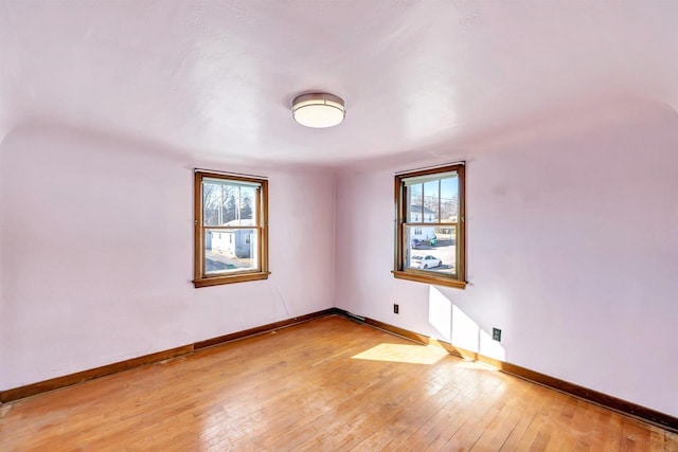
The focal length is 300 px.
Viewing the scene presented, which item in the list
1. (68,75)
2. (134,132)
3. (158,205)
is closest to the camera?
(68,75)

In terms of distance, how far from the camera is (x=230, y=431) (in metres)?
2.11

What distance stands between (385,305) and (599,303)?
231 cm

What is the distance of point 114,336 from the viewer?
9.78 ft

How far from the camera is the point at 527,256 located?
286 centimetres

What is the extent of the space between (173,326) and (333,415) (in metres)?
2.11

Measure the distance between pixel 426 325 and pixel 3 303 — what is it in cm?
403

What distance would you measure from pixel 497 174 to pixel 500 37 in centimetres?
197

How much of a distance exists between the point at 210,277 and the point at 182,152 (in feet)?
4.83

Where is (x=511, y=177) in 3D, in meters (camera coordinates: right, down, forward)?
(1.68, -0.48, 2.95)

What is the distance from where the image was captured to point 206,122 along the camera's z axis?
2.37m

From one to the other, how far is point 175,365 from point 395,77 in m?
3.37

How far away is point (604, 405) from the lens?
2.40 m

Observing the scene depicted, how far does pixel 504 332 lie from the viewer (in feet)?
9.78

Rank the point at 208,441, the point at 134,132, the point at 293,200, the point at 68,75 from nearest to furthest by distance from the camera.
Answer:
the point at 68,75
the point at 208,441
the point at 134,132
the point at 293,200

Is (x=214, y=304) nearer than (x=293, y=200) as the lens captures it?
Yes

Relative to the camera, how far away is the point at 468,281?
327 centimetres

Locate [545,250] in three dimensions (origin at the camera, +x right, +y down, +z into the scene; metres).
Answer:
(1.87, 0.22, 2.74)

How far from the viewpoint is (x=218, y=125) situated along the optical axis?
8.00 ft

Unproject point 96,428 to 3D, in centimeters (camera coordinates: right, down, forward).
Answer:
(-173, 145, 216)

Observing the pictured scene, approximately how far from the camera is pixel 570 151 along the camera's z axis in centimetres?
257

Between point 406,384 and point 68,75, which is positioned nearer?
point 68,75

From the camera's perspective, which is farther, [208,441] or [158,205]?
[158,205]
